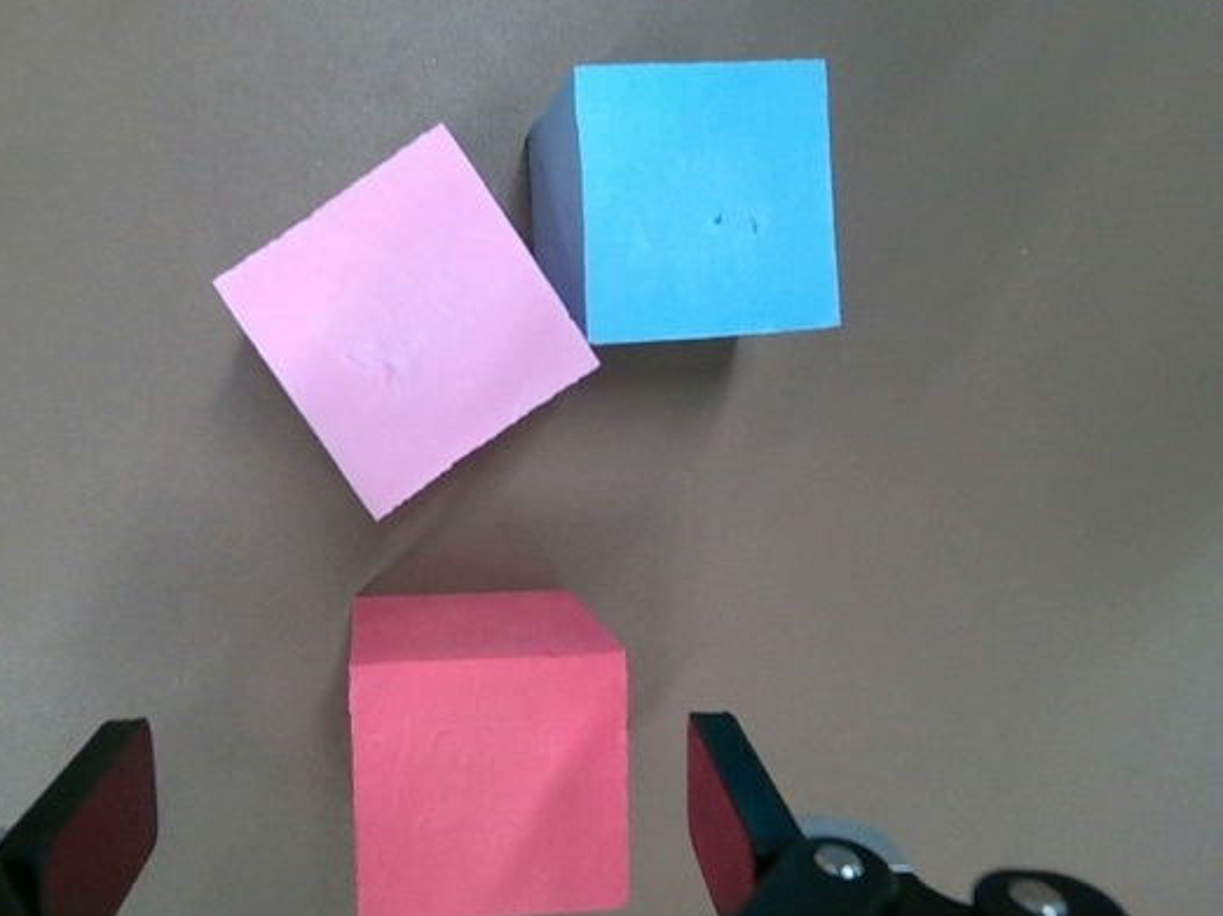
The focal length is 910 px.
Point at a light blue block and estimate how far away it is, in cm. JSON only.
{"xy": [680, 174], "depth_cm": 19.9}
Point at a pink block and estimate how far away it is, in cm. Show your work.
Location: (488, 699)
Edges: (355, 764), (626, 753)
Size in pixels = sqrt((626 - 355)^2 + (764 - 753)^2) = 271 px
Actual size: about 6.1 cm
Distance = focal length * actual size / size in pixels = 910 * 6.1 / 271 = 20.5 cm
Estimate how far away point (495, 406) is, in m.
0.196
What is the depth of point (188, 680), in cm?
24.9
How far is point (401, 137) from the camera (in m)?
0.250
